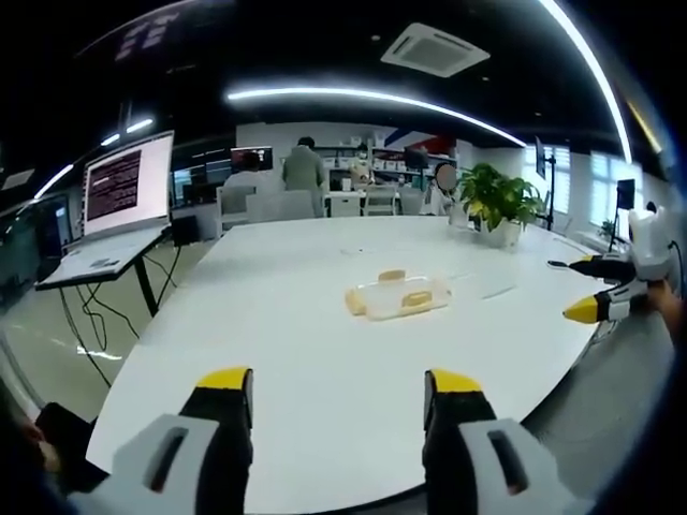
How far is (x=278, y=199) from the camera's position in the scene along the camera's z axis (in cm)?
147.9

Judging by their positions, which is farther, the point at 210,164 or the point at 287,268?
the point at 210,164

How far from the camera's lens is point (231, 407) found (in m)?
0.067

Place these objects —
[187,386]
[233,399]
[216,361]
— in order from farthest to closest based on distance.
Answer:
1. [216,361]
2. [187,386]
3. [233,399]

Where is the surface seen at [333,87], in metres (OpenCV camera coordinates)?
(-0.138, -3.539, 3.454)

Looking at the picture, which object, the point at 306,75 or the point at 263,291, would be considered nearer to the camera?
the point at 263,291

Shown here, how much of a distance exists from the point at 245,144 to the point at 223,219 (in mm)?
3867

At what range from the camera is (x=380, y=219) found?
1214 millimetres

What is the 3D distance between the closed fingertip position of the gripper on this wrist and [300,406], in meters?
0.133

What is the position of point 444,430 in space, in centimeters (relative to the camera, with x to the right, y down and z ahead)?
(3.7, 5.7, 5.7)

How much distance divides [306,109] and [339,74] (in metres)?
1.855

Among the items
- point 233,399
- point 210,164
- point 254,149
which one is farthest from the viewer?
point 210,164

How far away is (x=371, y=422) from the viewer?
0.607ft

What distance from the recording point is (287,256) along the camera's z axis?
25.40 inches

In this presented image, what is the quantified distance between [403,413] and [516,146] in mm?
7423

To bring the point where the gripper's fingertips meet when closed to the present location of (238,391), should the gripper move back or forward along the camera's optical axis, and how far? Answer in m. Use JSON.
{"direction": "back", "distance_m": 0.046}

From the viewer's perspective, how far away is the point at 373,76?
3.146m

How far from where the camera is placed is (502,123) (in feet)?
12.166

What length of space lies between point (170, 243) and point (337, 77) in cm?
477.7

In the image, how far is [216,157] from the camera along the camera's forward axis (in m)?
4.397

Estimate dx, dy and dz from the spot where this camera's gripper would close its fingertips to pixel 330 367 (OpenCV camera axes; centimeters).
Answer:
(-1.0, 7.5, 13.6)

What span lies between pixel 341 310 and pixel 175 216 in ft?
16.860

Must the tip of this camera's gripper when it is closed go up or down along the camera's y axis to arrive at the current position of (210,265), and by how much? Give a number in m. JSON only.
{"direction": "up", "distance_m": 0.052}

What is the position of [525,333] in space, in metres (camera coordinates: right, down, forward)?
(0.318, 0.115, 0.278)

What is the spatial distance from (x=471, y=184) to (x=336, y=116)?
573.4 cm

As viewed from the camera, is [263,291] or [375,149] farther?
[375,149]

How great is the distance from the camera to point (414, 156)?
4.349 m
